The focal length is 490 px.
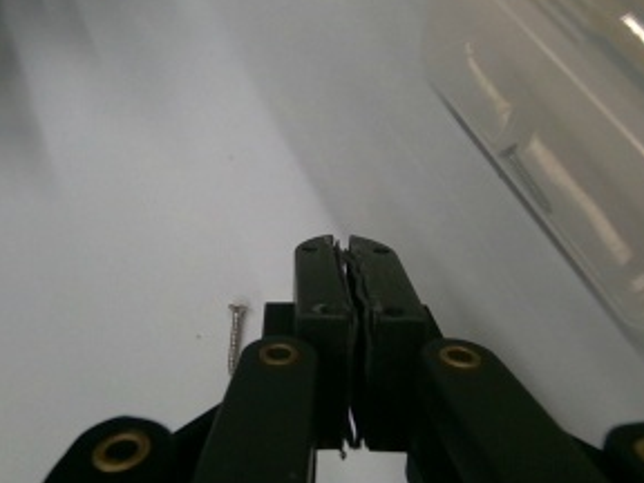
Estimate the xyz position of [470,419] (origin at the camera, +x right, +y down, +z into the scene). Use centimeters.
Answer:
(1.7, 2.1, 5.8)

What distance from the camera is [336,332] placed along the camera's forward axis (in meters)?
0.075

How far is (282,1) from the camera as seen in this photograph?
0.739 ft

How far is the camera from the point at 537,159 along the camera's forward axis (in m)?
0.187

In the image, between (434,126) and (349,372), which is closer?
(349,372)

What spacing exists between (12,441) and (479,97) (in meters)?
0.218

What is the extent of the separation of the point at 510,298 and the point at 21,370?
0.587 feet

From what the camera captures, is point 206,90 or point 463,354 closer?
point 463,354

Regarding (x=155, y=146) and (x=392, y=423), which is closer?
(x=392, y=423)

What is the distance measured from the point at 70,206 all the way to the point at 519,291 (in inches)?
6.98

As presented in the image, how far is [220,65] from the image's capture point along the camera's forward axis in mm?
215

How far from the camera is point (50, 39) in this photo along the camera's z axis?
0.230 metres

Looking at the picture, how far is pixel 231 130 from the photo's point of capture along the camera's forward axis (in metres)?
0.203

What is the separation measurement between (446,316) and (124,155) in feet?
0.478

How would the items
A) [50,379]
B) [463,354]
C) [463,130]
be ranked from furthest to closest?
[463,130]
[50,379]
[463,354]

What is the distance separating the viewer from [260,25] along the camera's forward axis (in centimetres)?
22.1

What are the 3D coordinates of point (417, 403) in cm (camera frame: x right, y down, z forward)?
(1.4, 2.4, 7.4)

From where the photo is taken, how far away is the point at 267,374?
0.066m

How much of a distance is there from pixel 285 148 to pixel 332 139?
19mm

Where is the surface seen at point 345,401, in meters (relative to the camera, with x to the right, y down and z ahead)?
(0.004, 0.025, 0.077)

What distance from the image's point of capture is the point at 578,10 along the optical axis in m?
0.195

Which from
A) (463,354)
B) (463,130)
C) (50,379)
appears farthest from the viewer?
(463,130)

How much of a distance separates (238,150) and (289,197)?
0.102 feet
